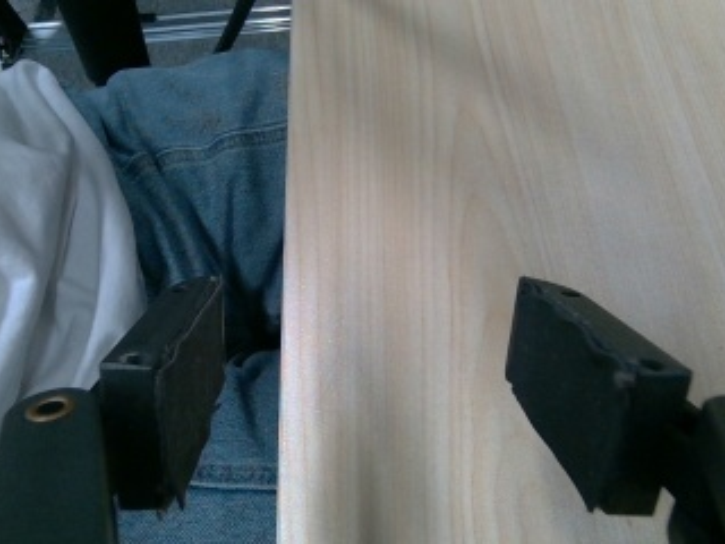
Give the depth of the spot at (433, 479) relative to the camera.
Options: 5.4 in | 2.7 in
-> 5.4 in
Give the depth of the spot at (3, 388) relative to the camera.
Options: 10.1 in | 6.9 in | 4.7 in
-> 6.9 in
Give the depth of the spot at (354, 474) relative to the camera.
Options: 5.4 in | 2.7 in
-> 5.4 in
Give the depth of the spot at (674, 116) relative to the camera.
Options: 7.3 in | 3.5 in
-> 7.3 in
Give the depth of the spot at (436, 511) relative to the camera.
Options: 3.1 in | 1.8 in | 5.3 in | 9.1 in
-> 5.3 in
